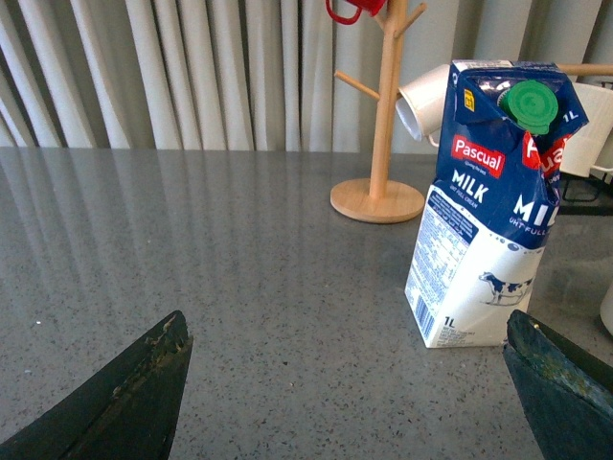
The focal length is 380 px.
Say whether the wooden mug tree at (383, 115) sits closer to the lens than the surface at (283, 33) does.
yes
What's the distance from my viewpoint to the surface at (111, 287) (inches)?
14.2 inches
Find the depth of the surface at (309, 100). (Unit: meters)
0.686 meters
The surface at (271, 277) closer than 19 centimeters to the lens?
no
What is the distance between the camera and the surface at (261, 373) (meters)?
0.275 meters
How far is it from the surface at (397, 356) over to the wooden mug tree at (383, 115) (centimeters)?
29.4 centimeters
